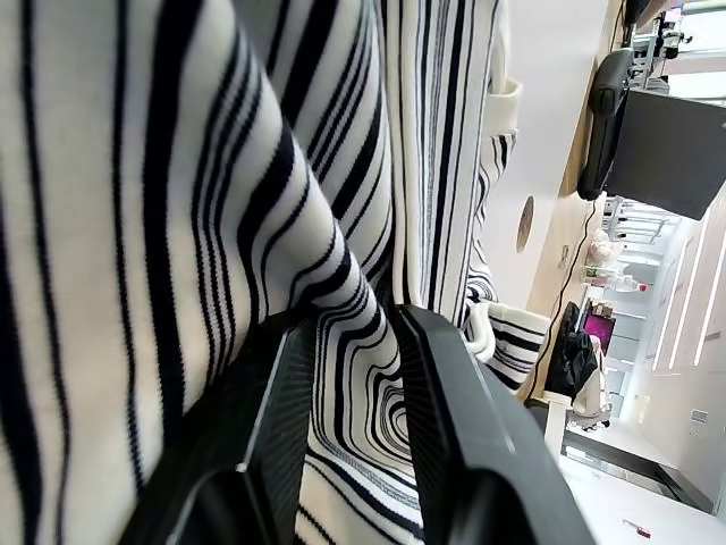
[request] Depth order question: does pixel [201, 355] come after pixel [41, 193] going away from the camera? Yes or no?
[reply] yes
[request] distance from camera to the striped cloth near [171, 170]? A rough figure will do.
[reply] Roughly 57mm from the viewpoint.
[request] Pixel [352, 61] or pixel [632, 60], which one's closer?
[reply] Pixel [352, 61], I think.
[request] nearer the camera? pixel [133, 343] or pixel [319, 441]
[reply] Pixel [133, 343] is closest.
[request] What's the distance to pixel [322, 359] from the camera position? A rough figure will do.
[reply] Its depth is about 104mm.
